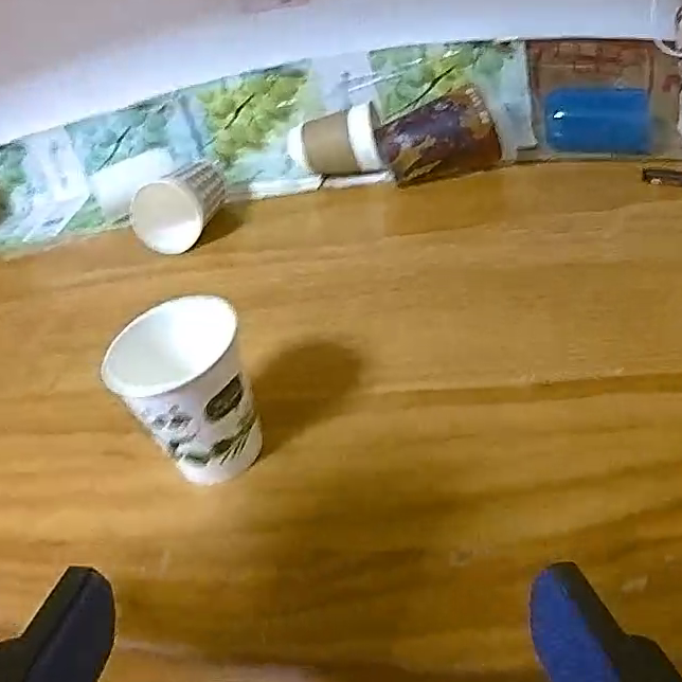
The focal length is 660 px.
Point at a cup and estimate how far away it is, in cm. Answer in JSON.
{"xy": [182, 418], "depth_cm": 32.9}
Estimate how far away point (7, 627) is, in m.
0.33
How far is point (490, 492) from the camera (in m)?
0.33
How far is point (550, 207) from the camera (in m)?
0.51
